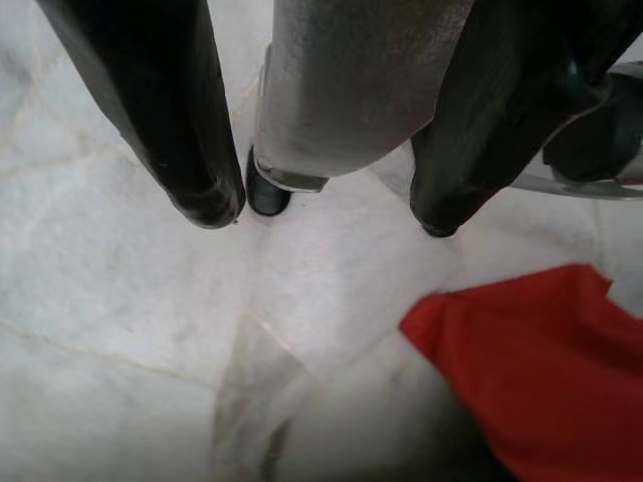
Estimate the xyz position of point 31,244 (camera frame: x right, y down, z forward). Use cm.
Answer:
(-40.9, 0.9, 55.0)

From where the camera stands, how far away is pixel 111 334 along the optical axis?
0.566 metres

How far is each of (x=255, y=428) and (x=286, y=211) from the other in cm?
33.3

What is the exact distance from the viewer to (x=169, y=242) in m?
0.577

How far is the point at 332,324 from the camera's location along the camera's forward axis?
0.618 meters

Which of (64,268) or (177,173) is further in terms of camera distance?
(64,268)

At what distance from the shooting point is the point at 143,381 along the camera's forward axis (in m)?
0.572

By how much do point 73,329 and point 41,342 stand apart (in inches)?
1.78

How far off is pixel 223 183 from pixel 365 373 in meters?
0.600

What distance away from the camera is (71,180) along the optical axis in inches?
21.87

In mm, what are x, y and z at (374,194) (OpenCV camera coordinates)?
(78, -69, 626)

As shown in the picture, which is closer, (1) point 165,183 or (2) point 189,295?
(1) point 165,183

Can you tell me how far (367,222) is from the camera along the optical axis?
625 mm

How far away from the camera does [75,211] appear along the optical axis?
55.7 cm

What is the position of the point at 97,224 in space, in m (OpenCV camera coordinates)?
(-0.323, -0.019, 0.562)

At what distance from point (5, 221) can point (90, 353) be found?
0.218 metres

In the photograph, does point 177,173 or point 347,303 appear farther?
point 347,303

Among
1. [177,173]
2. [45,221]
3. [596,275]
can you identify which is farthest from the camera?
[596,275]

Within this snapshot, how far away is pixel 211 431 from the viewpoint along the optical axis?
588 millimetres

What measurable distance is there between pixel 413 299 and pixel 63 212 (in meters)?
0.535

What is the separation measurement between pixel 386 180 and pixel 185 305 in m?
0.360

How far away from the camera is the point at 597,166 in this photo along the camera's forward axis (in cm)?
27.4

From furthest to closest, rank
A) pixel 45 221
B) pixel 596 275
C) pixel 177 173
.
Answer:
1. pixel 596 275
2. pixel 45 221
3. pixel 177 173
